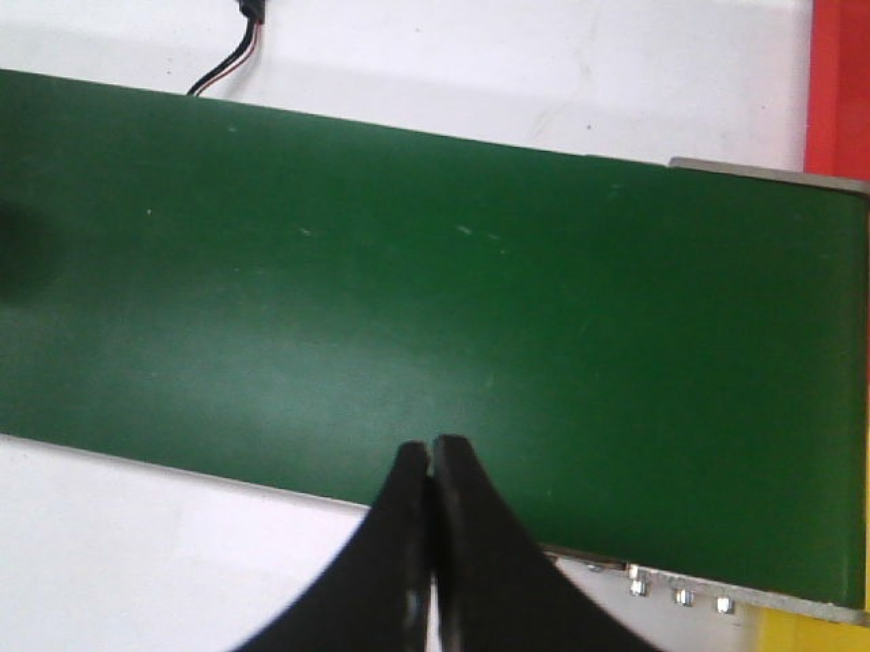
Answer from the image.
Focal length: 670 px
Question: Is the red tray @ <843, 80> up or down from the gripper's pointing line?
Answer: Up

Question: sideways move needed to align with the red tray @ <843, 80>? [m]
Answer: Right 0.209 m

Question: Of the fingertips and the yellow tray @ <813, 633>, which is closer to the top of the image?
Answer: The fingertips

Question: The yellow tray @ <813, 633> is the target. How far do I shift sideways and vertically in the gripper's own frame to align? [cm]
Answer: Right 15.1 cm; down 14.8 cm

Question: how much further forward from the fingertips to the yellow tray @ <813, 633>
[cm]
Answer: 11.3 cm

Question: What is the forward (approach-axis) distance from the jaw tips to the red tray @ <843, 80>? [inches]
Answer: 10.7 in

